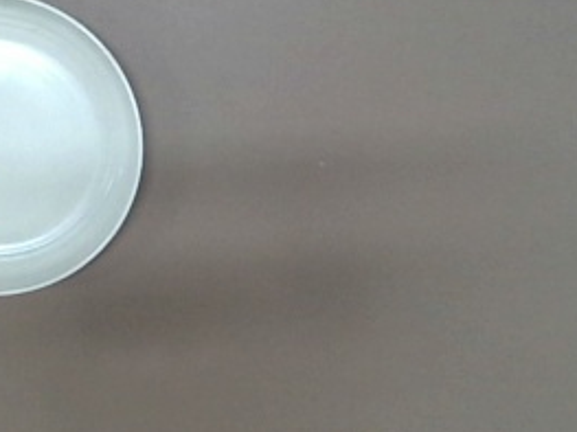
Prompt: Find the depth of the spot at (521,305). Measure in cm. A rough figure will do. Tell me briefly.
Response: The camera sees the spot at (521,305) at a depth of 63 cm.

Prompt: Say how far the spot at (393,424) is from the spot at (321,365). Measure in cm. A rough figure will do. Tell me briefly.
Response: The Euclidean distance from the spot at (393,424) to the spot at (321,365) measures 7 cm.

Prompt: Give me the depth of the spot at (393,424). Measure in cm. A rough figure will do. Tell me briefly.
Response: Looking through the camera, the spot at (393,424) is about 63 cm away.

